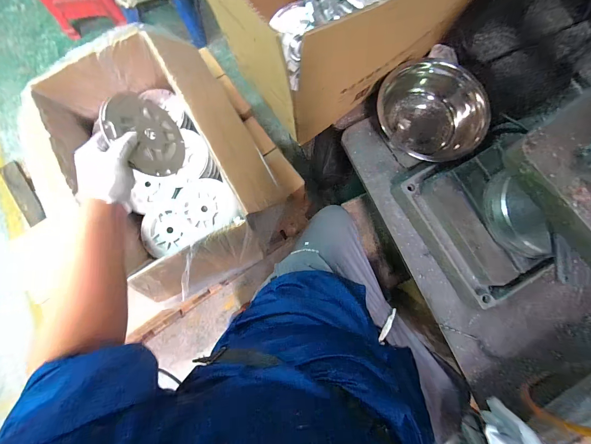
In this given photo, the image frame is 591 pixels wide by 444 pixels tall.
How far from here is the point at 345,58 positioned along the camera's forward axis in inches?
26.16

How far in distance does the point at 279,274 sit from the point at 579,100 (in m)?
0.49

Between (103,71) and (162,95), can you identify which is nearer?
(103,71)

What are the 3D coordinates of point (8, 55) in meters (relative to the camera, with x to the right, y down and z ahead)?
(-1.397, -0.810, 1.335)

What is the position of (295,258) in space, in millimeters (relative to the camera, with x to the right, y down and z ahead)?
(1, 75, 573)

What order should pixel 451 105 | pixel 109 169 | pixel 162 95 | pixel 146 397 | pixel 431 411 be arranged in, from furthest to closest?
pixel 162 95 > pixel 451 105 > pixel 431 411 > pixel 109 169 > pixel 146 397

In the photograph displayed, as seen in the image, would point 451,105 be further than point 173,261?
Yes

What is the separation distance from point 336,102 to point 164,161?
1.577 feet

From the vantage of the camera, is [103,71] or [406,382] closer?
[406,382]

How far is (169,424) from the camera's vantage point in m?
0.18

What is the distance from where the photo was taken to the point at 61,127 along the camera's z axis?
1.839ft

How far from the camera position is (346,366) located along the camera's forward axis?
0.35 metres

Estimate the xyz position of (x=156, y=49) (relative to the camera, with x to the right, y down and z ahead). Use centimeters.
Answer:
(-27.2, -33.7, 53.9)

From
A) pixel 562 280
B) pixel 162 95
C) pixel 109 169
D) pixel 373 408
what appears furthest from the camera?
pixel 162 95

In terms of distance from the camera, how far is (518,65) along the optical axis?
652 mm

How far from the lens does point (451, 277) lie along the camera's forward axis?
570 mm

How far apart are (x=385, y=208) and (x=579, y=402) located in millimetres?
470

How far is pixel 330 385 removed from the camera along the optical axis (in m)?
0.32

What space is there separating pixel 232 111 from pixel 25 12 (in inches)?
65.35

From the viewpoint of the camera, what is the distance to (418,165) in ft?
1.96

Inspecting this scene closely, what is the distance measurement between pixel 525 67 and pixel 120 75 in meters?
0.92

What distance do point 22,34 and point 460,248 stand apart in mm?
2133

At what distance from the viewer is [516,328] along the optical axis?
0.57 meters
